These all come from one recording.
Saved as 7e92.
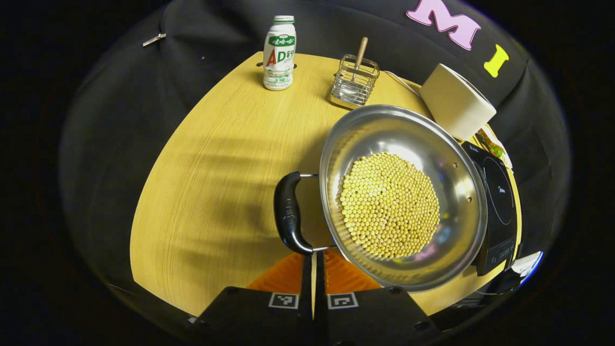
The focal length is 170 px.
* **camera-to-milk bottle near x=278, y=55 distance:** 24.3 centimeters
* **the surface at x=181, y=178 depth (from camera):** 20.3 centimeters
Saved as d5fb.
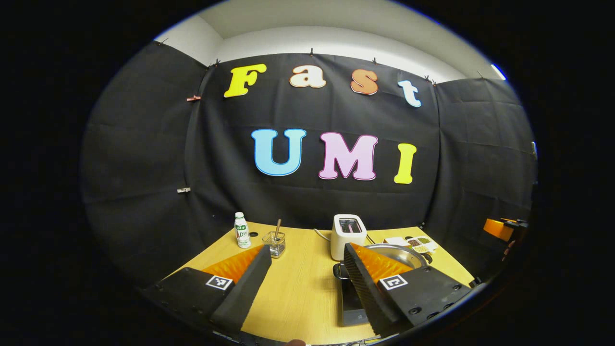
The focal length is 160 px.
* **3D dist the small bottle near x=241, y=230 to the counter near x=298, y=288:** 37.1 centimeters
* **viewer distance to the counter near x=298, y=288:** 38.4 centimeters
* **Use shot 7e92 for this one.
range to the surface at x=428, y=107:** 38.0 centimeters
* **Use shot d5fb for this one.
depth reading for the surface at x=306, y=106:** 87.0 centimeters
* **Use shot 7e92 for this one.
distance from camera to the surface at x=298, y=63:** 41.2 centimeters
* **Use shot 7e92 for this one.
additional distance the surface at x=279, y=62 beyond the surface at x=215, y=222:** 7.4 centimeters
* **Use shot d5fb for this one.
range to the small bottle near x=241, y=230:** 59.9 centimeters
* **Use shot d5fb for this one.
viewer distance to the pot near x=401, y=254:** 40.8 centimeters
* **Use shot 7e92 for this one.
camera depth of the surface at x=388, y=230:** 20.2 centimeters
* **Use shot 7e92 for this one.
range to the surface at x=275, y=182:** 22.4 centimeters
